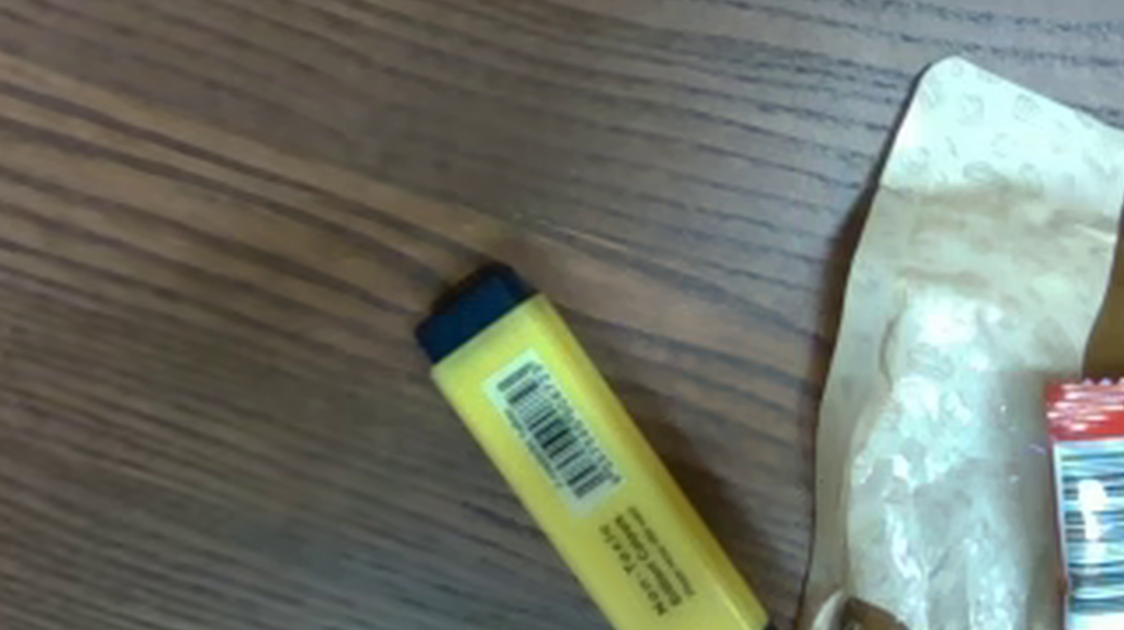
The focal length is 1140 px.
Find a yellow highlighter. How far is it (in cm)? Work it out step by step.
Position in the image: (523, 386)
Edges: (585, 583), (691, 509)
Size in the image = sqrt((691 - 585)**2 + (583 - 509)**2) = 129 px
Real size ~ 2.4 cm
Distance from the camera = focal length * real size / size in the image = 1140 * 2.4 / 129 = 21.2 cm
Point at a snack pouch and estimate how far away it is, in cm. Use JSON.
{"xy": [1069, 257], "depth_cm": 20.5}
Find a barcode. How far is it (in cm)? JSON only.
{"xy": [1108, 519], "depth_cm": 18.7}
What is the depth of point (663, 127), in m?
0.213
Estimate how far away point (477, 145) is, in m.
0.213
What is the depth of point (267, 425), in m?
0.222
